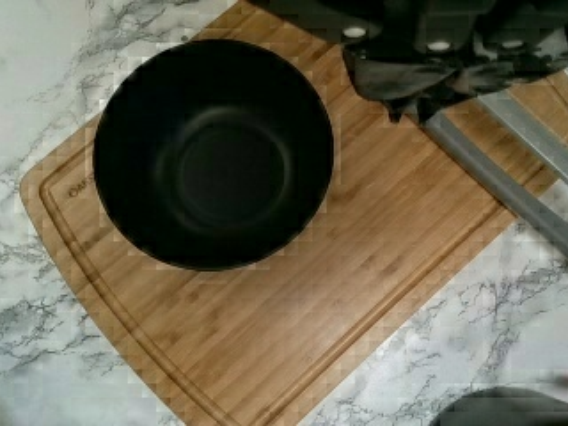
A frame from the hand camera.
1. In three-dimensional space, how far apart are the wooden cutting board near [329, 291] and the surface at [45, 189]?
About 0.246 m.
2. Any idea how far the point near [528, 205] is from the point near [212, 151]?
About 0.254 m.
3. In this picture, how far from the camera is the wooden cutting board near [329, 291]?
About 0.429 m.
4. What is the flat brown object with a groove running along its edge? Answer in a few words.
A wooden cutting board
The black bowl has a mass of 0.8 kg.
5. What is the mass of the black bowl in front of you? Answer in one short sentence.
The black bowl has a mass of 0.8 kg.
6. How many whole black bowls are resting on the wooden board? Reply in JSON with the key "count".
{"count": 1}
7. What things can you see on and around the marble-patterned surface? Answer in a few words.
A wooden board, a black bowl, grey bars and part of a dark object
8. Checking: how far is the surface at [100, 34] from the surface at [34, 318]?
About 0.252 m.
